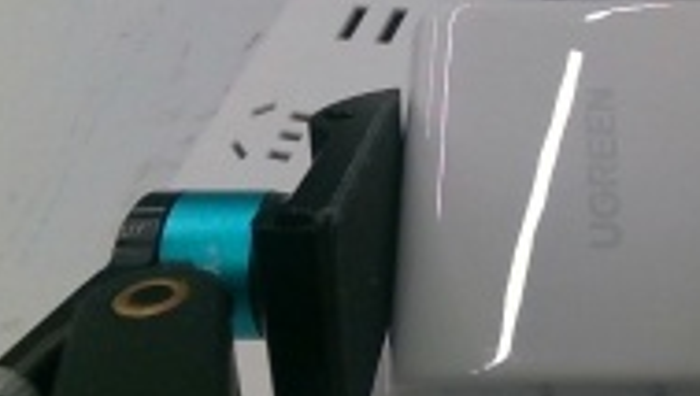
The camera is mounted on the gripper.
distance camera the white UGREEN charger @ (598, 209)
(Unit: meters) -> about 0.079 meters
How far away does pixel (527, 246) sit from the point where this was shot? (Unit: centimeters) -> about 7.9 centimeters
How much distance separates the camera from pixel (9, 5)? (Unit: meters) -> about 0.407 meters
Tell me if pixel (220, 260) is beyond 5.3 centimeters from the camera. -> yes
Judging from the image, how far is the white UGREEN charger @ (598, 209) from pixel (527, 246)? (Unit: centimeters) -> about 0.8 centimeters
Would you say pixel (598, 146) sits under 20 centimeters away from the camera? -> yes
